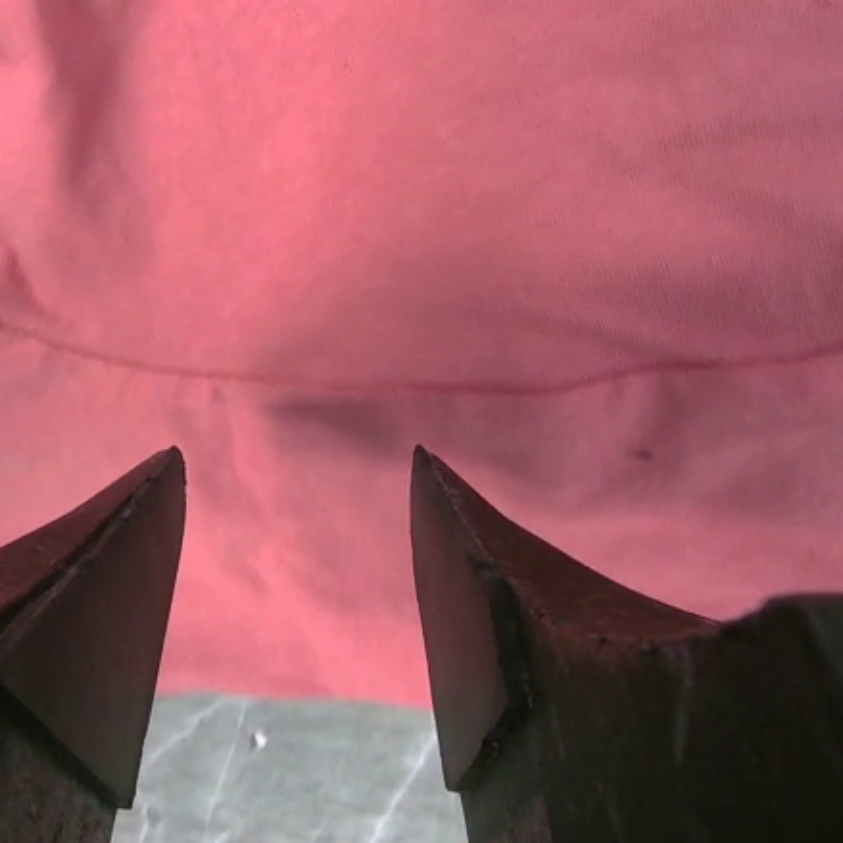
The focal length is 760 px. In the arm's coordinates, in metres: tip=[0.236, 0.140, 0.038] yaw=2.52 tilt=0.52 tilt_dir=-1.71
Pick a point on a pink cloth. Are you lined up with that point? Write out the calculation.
Pink cloth: pixel (294, 200)
Spot straight below the gripper: (330, 410)
Error right in the picture ~ -0.007 m
Error up in the picture ~ 0.048 m
Picture right, in the arm's axes = (cos(yaw), sin(yaw)) = (cos(2.52), sin(2.52)) = (-0.813, 0.582)
Picture up, in the arm's axes = (-sin(yaw), cos(yaw)) = (-0.582, -0.813)
Move = error right * picture right + error up * picture up = -0.007 * (-0.813, 0.582) + 0.048 * (-0.582, -0.813) = (-0.022, -0.043) m
Goal = tip + move = (0.236, 0.140) + (-0.022, -0.043) = (0.214, 0.097) m
Distance to move = sqrt((-0.022)**2 + (-0.043)**2) = 0.048 m
Lined up (within 0.02 m)? 0.048 >= 0.02, so no
